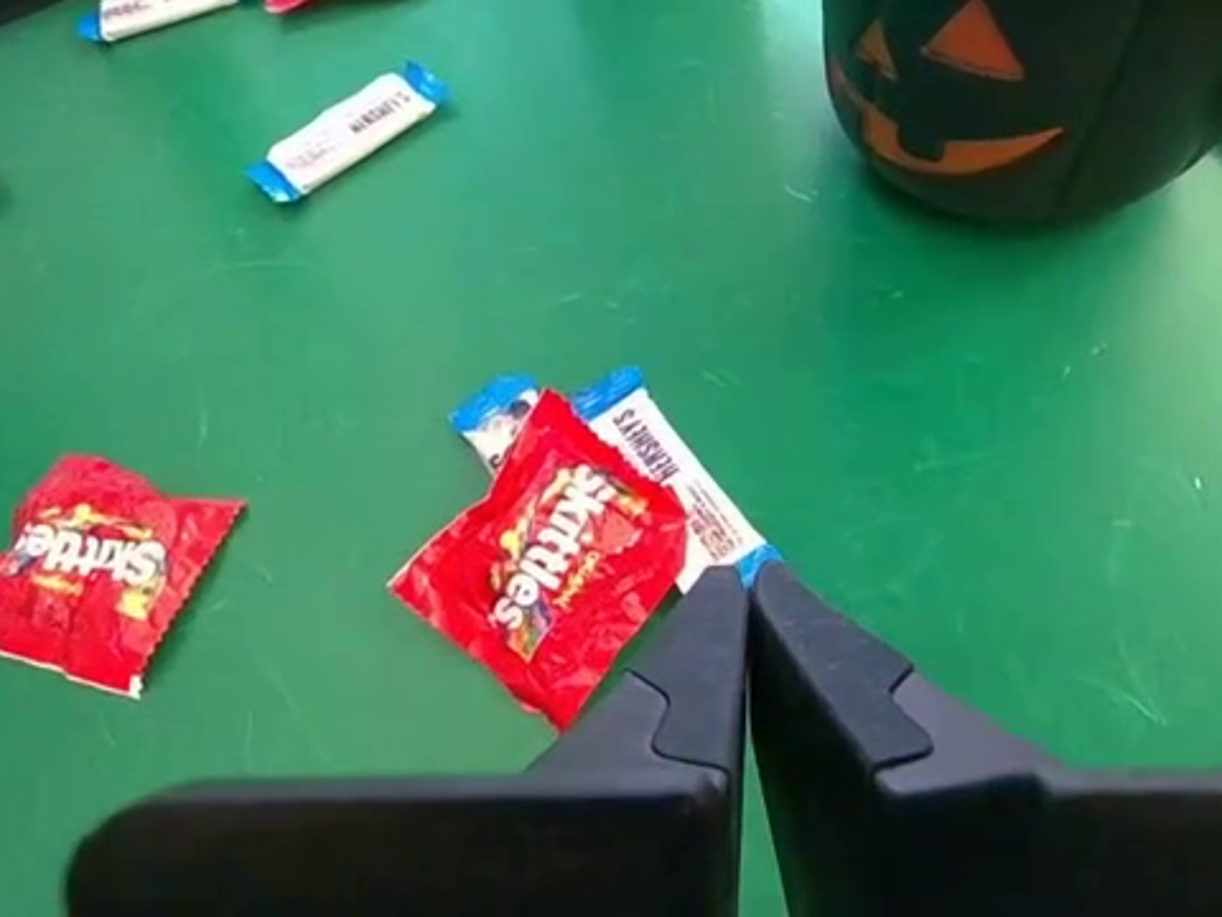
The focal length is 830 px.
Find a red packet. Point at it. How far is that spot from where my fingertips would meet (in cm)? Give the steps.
Where the fingertips would meet: pixel (752, 600), depth ~ 10.9 cm
Red packet: pixel (543, 574), depth ~ 24.9 cm
Forward = object depth - fingertip depth = 24.9 - 10.9 = 14.0 cm
Right of the fingertips ~ -4.9 cm
Down from the fingertips ~ 1.6 cm
Distance = sqrt(forward**2 + right**2 + down**2) = sqrt(14.0**2 + (-4.9)**2 + 1.6**2) = 14.9 cm
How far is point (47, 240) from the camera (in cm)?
36.5
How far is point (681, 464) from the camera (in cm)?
27.5
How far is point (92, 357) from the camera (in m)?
0.330
